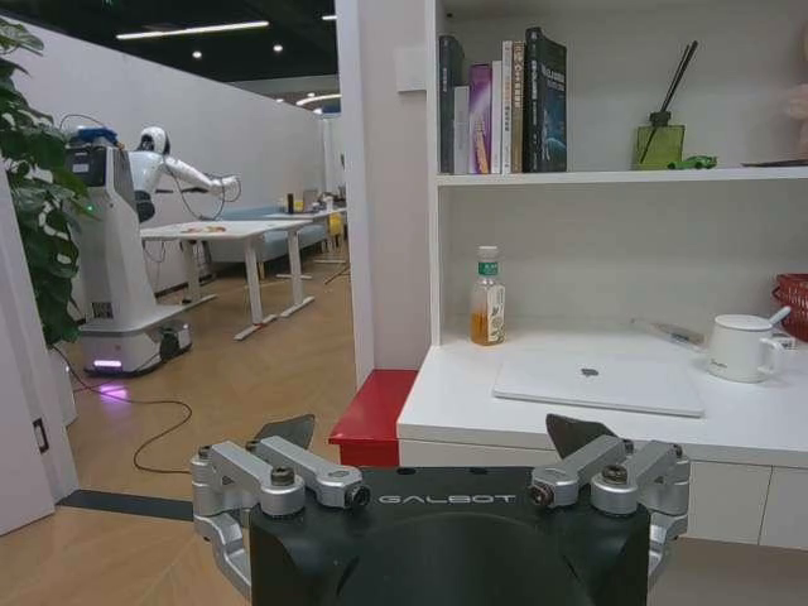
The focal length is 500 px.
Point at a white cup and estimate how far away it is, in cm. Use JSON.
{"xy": [745, 352], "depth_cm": 80.5}
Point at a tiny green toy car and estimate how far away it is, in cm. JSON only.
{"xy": [700, 163], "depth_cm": 88.4}
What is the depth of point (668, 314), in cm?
115.2
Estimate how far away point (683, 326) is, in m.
1.12
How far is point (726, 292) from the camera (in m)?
1.12
